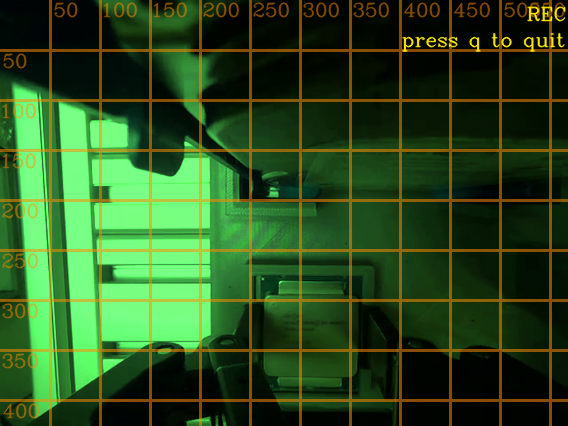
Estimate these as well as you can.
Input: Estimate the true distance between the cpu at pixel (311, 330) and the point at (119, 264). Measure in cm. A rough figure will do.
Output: The distance is about 10 cm.
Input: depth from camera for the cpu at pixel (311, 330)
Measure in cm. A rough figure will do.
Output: It's roughly 15 cm from the lens.
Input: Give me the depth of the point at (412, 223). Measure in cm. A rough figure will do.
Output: I'd estimate 16 cm.
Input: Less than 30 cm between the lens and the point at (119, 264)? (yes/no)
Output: yes
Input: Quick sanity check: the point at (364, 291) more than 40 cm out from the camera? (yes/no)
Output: no
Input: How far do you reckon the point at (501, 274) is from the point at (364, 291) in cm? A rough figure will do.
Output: Around 7 cm, point to point.
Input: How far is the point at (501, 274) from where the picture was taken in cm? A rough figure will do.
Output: It's about 16 cm away.
